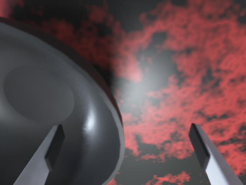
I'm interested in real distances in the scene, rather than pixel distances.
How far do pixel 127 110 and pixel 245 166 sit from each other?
0.16 metres

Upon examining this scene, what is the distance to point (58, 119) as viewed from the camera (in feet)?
0.58

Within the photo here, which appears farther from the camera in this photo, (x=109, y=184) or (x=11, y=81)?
(x=109, y=184)

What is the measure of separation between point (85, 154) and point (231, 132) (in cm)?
14.6

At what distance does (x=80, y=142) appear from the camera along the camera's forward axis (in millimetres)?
178

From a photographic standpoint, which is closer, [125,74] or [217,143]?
[125,74]

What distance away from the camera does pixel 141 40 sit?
0.14 meters

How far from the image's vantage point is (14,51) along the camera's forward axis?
0.14 metres

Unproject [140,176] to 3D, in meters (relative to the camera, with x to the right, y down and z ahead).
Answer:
(0.022, 0.106, 0.229)

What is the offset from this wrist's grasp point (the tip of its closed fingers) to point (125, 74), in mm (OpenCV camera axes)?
(0, -42, 21)

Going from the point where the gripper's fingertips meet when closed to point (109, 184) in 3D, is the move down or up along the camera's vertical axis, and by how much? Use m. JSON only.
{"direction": "down", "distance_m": 0.094}

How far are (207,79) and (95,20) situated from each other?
0.10m

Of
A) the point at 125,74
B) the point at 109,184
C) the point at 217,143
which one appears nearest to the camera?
the point at 125,74

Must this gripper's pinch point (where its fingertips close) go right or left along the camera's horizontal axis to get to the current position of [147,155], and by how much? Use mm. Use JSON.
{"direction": "right", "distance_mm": 25}

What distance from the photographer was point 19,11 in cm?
12.9

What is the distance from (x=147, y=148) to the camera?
7.87 inches

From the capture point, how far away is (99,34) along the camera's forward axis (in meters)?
0.14

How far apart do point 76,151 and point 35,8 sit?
12.8cm

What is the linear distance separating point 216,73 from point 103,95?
0.10 metres

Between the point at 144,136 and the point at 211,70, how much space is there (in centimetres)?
9.1

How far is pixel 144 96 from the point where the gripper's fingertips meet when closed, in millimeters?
43

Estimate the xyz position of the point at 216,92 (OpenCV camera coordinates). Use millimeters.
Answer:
(81, 0, 158)

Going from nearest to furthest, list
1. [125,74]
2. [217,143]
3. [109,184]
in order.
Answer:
[125,74]
[217,143]
[109,184]

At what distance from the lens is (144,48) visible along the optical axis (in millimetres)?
140

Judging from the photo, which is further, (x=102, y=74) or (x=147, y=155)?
(x=147, y=155)

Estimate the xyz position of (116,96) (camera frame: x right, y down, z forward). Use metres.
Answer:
(-0.006, 0.004, 0.165)

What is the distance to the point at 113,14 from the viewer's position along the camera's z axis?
0.13 meters
